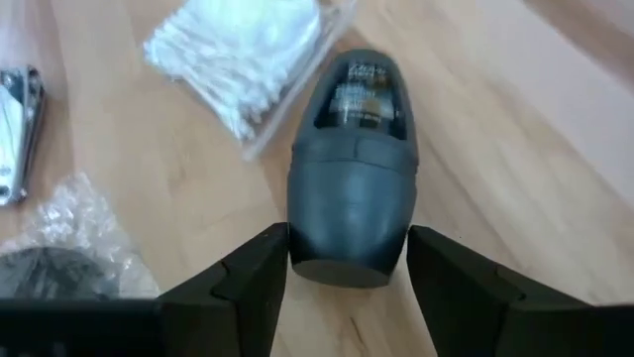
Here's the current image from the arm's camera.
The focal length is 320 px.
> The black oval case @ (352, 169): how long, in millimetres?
92 millimetres.
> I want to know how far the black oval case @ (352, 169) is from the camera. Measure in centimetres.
9.9 centimetres.
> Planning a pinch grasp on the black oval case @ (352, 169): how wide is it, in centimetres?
4.2 centimetres.
